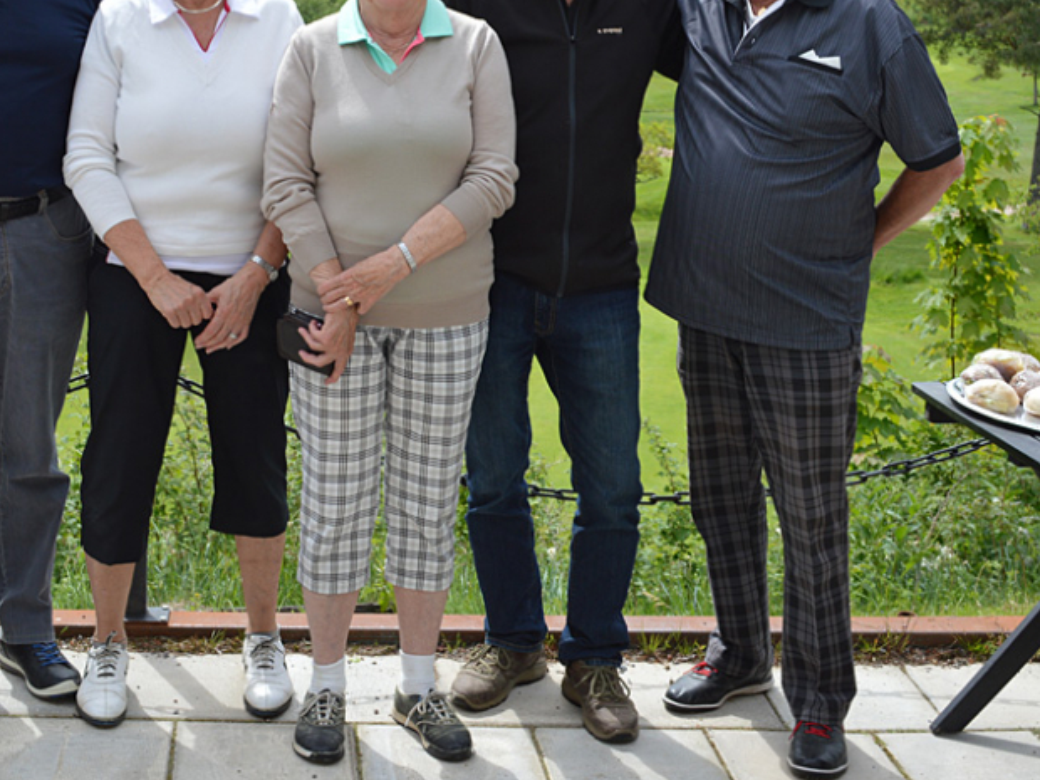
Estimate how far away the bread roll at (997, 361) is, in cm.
350.0
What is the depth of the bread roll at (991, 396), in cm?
329.5
